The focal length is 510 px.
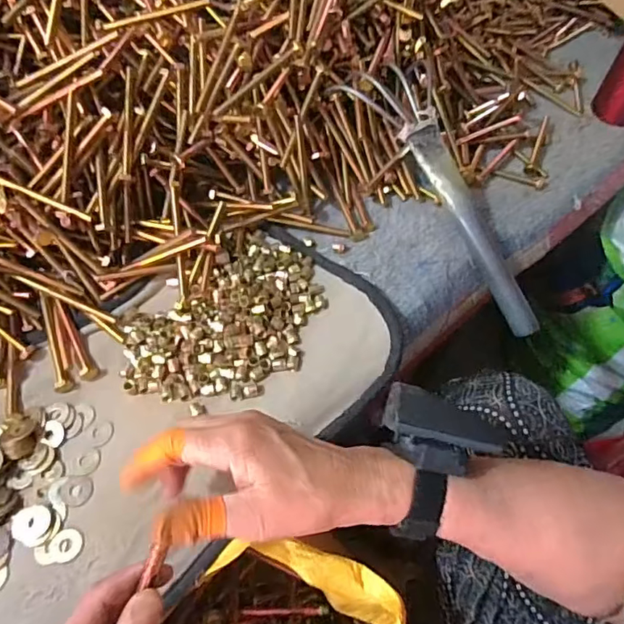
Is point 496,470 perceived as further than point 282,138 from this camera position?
No

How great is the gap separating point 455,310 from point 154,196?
312mm

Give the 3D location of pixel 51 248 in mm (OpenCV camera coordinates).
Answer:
(-225, -56, 445)

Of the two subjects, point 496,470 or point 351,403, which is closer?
point 496,470

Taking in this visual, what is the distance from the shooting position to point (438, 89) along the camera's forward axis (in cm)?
54.3

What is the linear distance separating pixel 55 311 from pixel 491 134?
1.672 ft

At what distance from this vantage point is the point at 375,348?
1.421 feet

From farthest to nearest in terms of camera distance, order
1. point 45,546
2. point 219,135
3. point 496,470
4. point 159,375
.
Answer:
point 219,135 > point 159,375 > point 45,546 > point 496,470

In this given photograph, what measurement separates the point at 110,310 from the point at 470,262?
338 millimetres

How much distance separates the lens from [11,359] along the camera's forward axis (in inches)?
17.12

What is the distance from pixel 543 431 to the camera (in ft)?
1.239

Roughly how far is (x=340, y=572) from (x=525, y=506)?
0.138 meters

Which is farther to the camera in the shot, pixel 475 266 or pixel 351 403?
pixel 475 266

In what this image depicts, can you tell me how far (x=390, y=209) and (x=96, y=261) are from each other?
286mm

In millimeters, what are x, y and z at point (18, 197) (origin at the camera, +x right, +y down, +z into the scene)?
(-241, -95, 420)

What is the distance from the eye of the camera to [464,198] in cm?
46.6

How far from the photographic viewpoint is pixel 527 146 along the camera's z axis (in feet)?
1.866

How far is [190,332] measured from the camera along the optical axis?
42.8cm

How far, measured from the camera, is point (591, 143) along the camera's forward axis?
1.920 feet

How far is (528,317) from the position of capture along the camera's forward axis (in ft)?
1.550

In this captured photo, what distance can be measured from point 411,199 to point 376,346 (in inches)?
6.80

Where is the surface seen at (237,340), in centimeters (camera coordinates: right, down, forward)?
(-6.2, 2.3, 42.7)

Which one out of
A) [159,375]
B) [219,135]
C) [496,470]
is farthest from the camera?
[219,135]
